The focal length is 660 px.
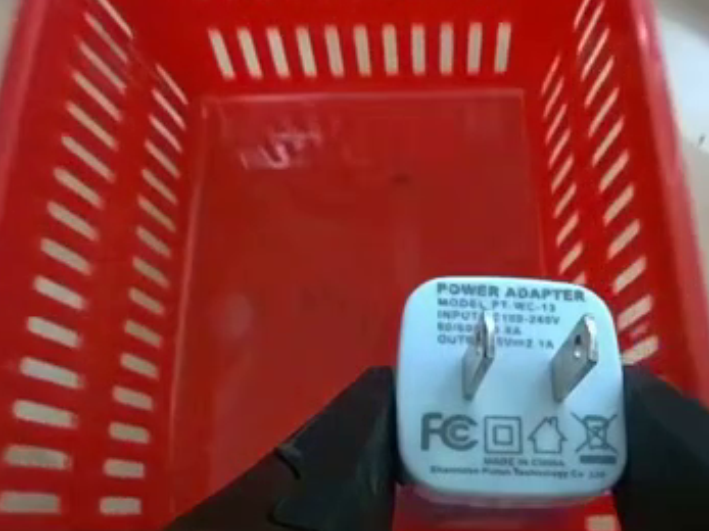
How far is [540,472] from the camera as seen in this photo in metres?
0.086

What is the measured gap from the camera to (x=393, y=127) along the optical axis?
17.5 cm

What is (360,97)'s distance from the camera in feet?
0.590

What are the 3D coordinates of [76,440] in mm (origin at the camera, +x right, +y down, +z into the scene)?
(-51, 33, 131)

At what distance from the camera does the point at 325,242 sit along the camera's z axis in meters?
0.166

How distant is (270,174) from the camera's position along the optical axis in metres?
0.174

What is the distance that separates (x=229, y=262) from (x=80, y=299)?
3.9 centimetres

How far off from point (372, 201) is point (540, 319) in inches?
3.18

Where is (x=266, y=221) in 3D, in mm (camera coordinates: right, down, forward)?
(-21, -11, 169)

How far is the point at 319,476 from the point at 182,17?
0.126 meters

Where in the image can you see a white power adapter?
(505, 395)

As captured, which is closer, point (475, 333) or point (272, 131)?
point (475, 333)

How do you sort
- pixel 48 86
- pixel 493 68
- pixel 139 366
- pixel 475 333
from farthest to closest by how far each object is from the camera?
pixel 493 68, pixel 139 366, pixel 48 86, pixel 475 333

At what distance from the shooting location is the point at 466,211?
0.165m

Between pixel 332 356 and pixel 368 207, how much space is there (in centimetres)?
3.8

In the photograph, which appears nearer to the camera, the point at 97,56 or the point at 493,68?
the point at 97,56

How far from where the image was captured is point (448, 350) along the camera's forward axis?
9.4cm

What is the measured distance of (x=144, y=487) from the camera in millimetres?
145
